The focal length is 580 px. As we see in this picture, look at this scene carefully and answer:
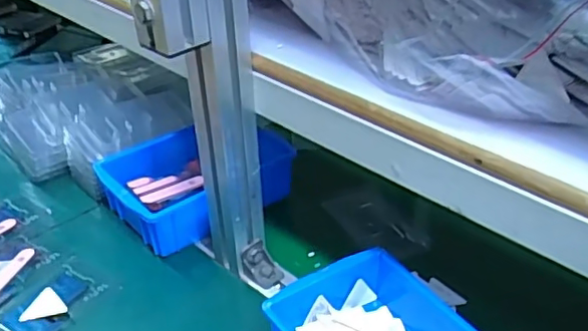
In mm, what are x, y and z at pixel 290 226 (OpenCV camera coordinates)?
(-4, 74, 690)

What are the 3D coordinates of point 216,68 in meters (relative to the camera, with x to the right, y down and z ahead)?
(-0.062, -0.076, 0.483)

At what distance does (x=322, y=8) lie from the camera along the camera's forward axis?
0.506 m

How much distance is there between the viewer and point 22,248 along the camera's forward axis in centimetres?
63.0

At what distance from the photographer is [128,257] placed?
629 mm

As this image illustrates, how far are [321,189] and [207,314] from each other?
24.2cm

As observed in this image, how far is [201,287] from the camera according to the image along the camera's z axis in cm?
60.0

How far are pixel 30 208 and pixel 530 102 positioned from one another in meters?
0.573

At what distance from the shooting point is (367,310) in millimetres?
550

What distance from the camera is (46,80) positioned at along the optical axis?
0.820 m

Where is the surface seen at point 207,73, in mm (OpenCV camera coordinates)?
(-71, -73, 493)

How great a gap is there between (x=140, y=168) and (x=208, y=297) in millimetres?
186

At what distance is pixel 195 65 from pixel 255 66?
50mm

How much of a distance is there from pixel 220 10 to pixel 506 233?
269mm

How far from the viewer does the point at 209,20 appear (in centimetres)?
46.3

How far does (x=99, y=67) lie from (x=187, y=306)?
1.470 ft

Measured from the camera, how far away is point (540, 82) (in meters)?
0.423

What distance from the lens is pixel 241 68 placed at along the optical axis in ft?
1.655
